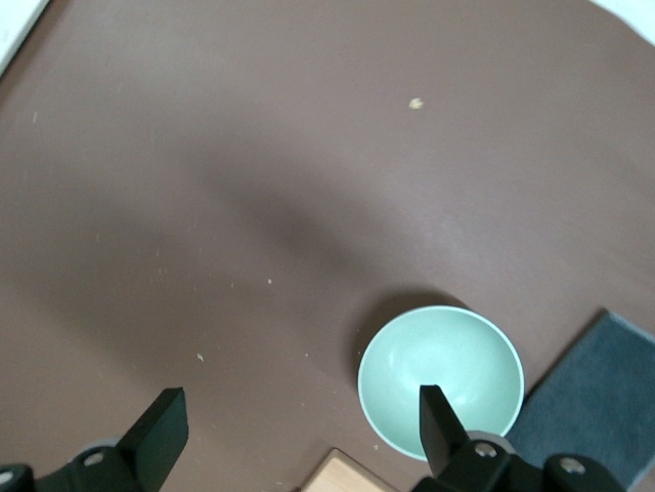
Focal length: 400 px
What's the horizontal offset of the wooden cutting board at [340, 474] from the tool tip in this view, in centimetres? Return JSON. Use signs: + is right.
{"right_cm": 2.3}
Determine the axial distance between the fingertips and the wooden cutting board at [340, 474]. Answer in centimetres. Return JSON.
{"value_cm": 20.2}
